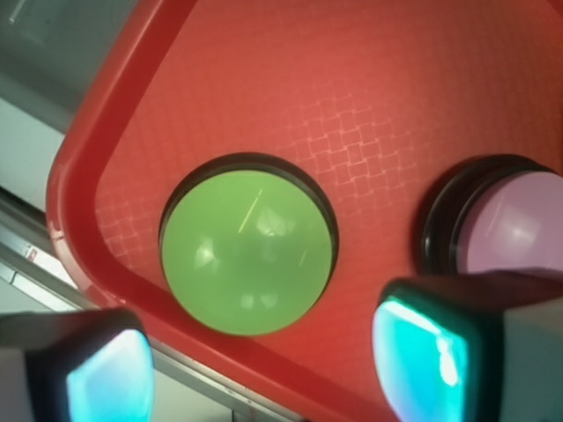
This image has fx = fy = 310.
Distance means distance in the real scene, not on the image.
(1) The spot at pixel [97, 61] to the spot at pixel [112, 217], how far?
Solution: approximately 7.7 centimetres
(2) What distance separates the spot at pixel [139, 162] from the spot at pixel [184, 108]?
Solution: approximately 3.4 centimetres
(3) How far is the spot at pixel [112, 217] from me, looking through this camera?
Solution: approximately 14.6 centimetres
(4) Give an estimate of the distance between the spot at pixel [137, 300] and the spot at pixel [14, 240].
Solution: approximately 6.8 centimetres
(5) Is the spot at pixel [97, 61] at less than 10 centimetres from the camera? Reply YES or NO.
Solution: NO
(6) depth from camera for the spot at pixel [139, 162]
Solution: approximately 14.4 centimetres
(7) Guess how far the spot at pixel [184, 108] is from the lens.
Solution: approximately 14.3 centimetres
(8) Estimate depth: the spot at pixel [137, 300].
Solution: approximately 14.0 centimetres
